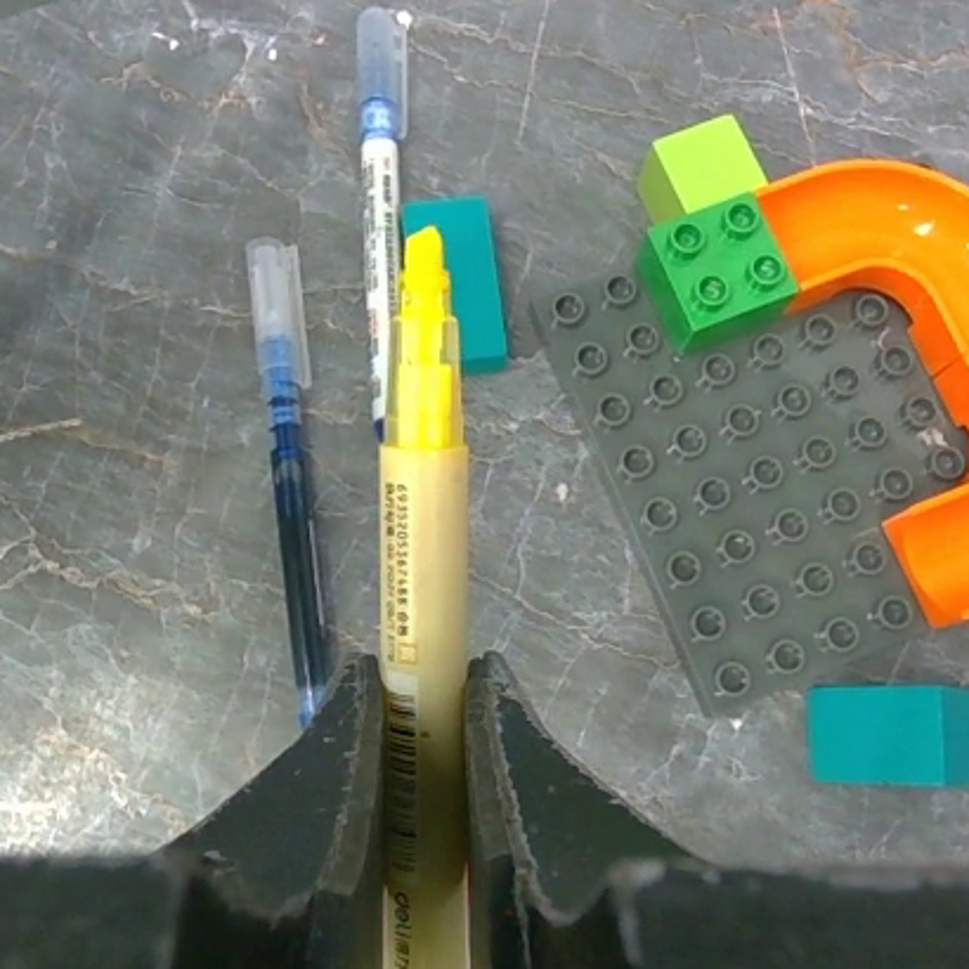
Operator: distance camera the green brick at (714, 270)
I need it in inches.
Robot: 10.5 in
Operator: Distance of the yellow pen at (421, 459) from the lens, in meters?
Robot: 0.121 m
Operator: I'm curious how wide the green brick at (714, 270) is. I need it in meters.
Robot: 0.035 m
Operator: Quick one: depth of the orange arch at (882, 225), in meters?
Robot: 0.276 m
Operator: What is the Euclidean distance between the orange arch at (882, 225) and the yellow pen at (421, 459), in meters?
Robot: 0.212 m
